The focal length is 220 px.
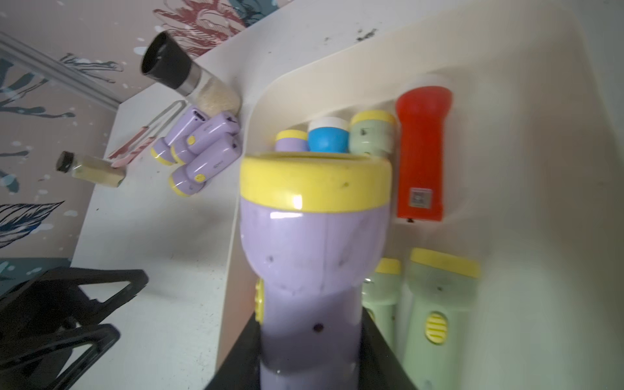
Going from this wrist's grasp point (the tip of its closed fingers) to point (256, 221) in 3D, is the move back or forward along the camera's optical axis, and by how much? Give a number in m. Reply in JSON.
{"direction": "back", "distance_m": 0.037}

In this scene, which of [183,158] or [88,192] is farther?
[88,192]

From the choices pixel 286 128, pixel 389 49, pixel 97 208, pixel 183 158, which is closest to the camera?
pixel 389 49

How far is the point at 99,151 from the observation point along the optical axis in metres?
0.679

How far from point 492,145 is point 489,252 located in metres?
0.086

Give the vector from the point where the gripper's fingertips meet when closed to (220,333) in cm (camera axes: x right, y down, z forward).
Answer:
(-7.7, 6.1, 9.1)

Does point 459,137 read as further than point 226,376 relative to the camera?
Yes

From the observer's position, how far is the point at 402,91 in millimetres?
206

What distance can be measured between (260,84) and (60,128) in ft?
2.158

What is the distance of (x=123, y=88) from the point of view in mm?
670

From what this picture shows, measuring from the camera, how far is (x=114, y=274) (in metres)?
0.212

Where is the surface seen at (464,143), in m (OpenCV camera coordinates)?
(0.143, -0.043, 0.203)

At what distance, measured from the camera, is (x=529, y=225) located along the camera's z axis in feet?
0.550

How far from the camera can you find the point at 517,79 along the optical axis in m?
0.195

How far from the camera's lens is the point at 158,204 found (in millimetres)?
433

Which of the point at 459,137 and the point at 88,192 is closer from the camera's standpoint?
the point at 459,137

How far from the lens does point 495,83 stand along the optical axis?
20.3cm

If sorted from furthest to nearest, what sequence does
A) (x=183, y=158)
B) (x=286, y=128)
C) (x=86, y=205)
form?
(x=86, y=205), (x=183, y=158), (x=286, y=128)

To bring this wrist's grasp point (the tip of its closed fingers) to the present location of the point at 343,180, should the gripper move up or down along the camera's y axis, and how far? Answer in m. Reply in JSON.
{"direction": "up", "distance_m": 0.053}

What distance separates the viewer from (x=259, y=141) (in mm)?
242

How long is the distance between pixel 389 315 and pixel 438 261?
0.054m

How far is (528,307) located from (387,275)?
10.0cm

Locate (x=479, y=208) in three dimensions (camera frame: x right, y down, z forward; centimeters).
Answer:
(14.3, 1.3, 18.6)

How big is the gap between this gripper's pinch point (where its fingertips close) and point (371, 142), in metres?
0.154

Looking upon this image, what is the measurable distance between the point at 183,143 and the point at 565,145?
0.455 m

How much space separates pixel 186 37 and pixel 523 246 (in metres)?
0.685

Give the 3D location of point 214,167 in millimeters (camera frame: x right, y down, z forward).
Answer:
(-147, -37, 338)
